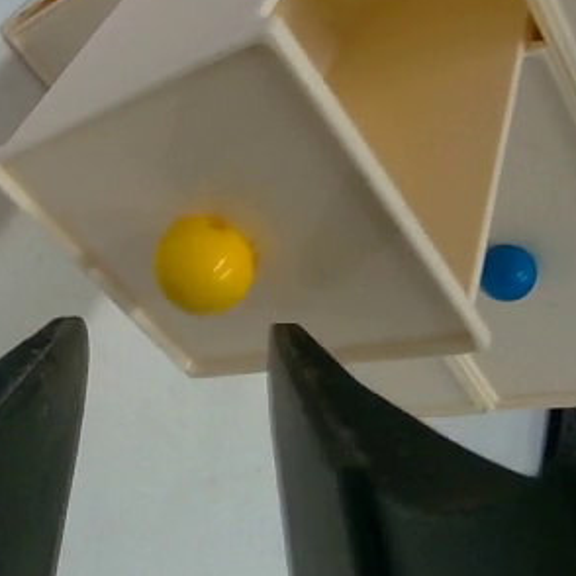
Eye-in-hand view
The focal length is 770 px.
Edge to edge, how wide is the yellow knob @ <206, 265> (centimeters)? 2 centimetres.
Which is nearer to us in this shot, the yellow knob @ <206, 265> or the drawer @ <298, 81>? The drawer.
